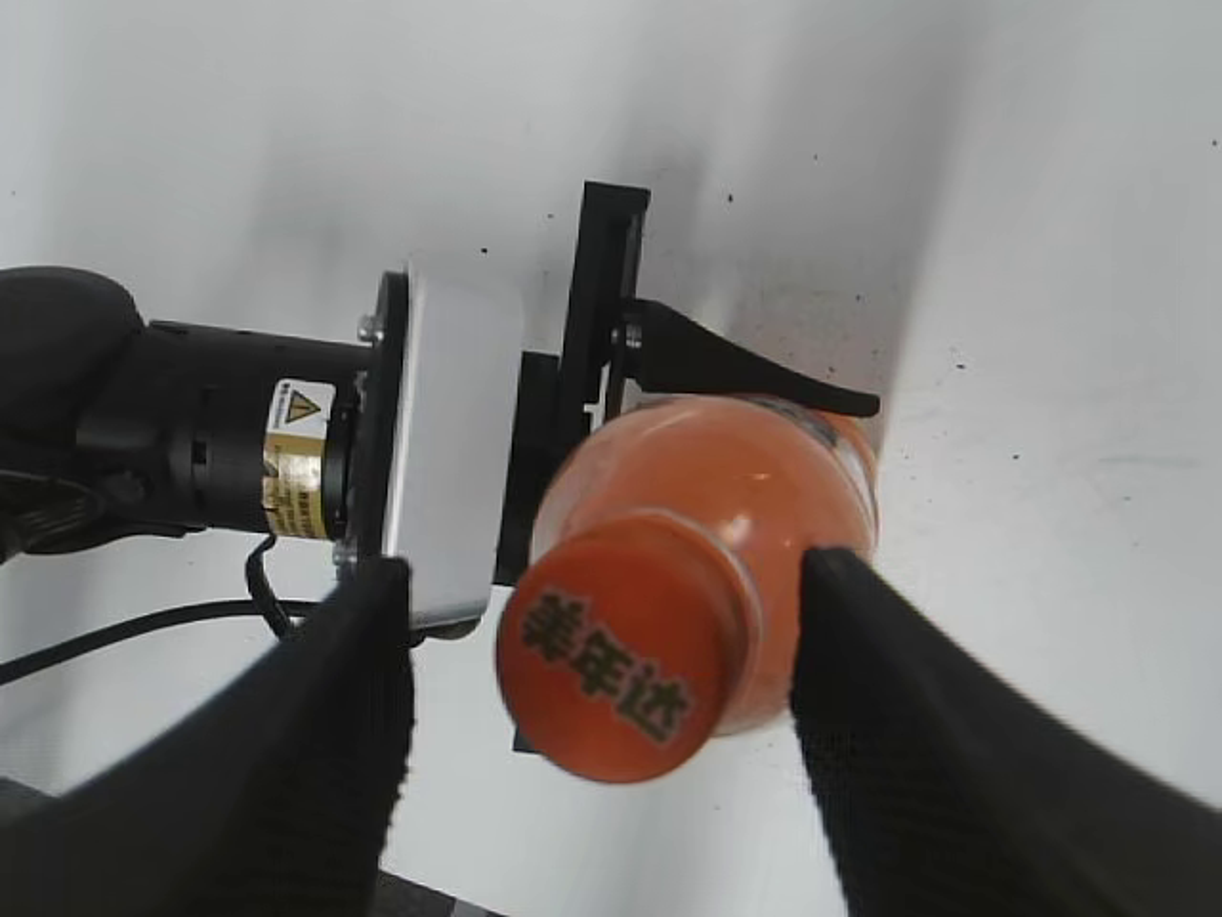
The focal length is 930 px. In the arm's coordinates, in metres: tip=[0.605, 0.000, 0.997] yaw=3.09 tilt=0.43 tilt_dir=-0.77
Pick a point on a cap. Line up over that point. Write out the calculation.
Cap: at (623, 654)
Spot straight below the gripper: (606, 620)
Offset right in the picture ≈ 0.007 m
Offset up in the picture ≈ 0.002 m
Picture right, in the arm's axes = (cos(yaw), sin(yaw)) = (cos(3.09), sin(3.09)) = (-0.999, 0.052)
Picture up, in the arm's axes = (-sin(yaw), cos(yaw)) = (-0.052, -0.999)
Move = offset right × picture right + offset up × picture up = 0.007 × (-0.999, 0.052) + 0.002 × (-0.052, -0.999) = (-0.007, -0.002) m
New position = tip + move = (0.605, 0.000) + (-0.007, -0.002) = (0.598, -0.002) m
Length of the move = √((-0.007)² + (-0.002)²) = 0.007 m
Lined up to begin with (within 0.02 m)? 0.007 < 0.02, so yes
